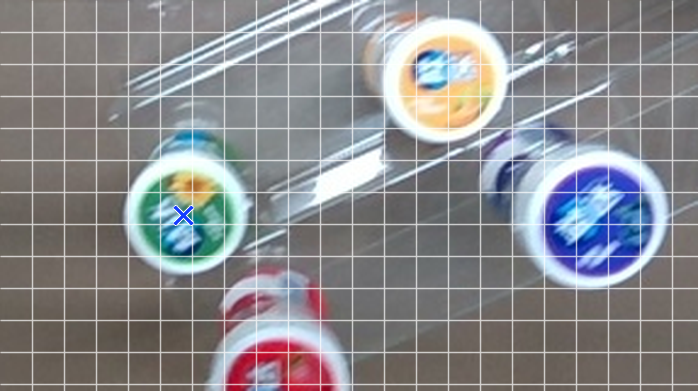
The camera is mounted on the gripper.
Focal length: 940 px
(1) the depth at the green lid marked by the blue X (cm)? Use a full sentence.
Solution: Seen from the camera, the green lid marked by the blue X lies at a depth of 42.5 cm.
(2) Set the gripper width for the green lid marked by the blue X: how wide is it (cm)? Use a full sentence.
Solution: The green lid marked by the blue X has a width of 6.0 cm.
